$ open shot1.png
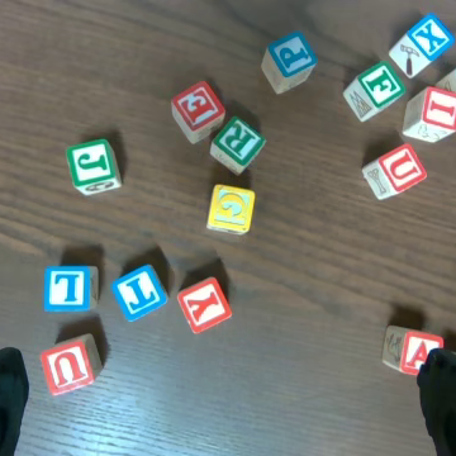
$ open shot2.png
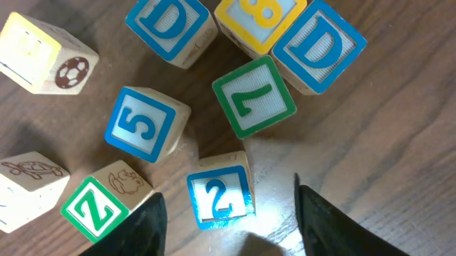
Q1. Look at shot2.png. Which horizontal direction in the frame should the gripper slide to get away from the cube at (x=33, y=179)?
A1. right

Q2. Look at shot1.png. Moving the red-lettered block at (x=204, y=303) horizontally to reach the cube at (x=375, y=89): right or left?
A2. right

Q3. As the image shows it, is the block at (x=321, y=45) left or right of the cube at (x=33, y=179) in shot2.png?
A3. right

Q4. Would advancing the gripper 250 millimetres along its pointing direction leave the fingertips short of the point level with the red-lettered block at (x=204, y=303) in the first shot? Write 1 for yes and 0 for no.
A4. 0

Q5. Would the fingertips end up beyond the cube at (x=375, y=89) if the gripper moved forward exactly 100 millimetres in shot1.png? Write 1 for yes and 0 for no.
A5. 0

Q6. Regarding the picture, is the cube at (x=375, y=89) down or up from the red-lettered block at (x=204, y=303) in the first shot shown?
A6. up

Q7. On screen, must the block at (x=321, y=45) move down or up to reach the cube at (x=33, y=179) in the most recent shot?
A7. down

